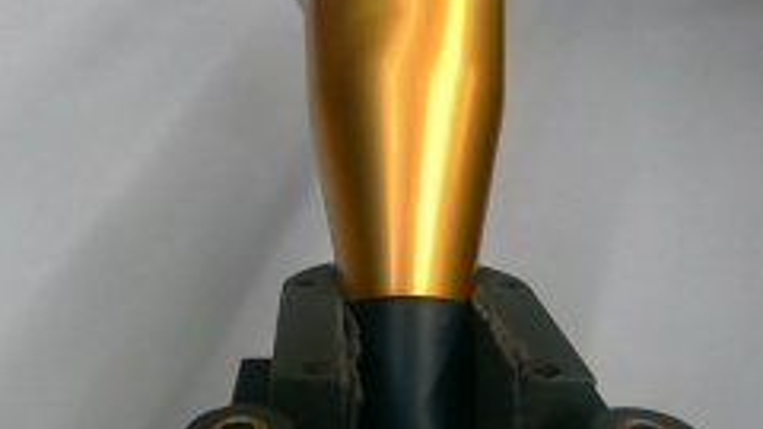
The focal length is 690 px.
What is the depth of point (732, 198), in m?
0.225
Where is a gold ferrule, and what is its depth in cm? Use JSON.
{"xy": [408, 14], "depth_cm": 7.6}
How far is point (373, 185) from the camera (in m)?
0.076
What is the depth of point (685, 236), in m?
0.214
